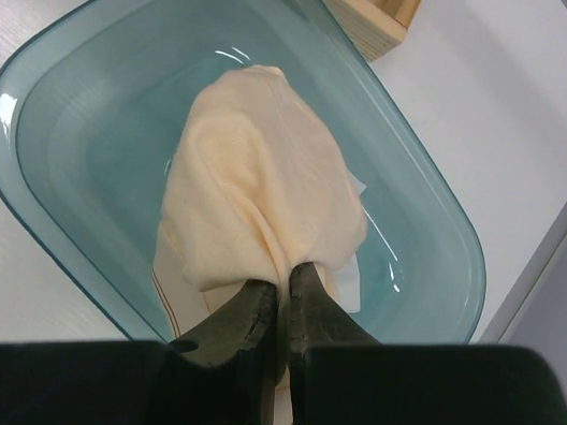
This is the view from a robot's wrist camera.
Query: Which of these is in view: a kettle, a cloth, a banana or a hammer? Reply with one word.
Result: Cloth
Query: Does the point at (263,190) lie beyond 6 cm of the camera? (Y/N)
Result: Y
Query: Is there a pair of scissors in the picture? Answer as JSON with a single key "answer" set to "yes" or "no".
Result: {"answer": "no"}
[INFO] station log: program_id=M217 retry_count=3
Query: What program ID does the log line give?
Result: M217
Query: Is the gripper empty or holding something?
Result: Holding something
